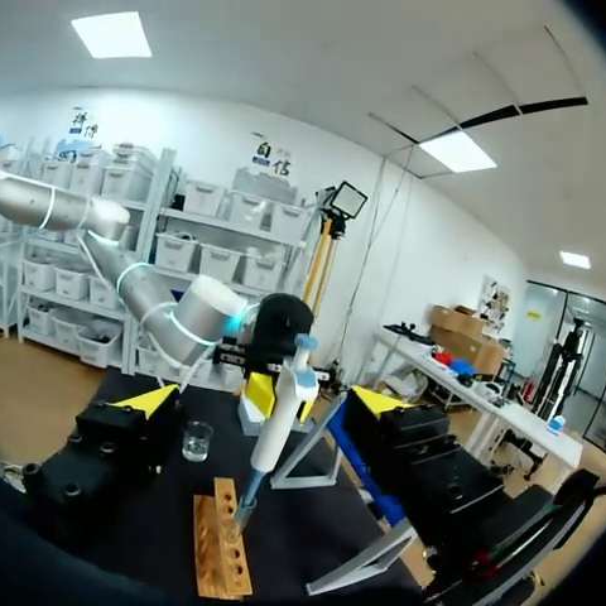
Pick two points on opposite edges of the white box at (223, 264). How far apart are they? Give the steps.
Actual span: about 25.2 cm
Edges: (201, 258), (236, 268)
Span in the image = sqrt((236 - 201)^2 + (268 - 258)^2) = 36 px
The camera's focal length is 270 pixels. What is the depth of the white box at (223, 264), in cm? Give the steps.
Depth = focal length * actual span / span in the image = 270 * 25.2 / 36 = 189.0 cm
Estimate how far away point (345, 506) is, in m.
0.45
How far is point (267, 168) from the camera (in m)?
2.29
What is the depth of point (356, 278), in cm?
268.8
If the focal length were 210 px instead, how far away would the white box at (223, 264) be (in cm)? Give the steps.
Depth = focal length * actual span / span in the image = 210 * 25.2 / 36 = 147.0 cm
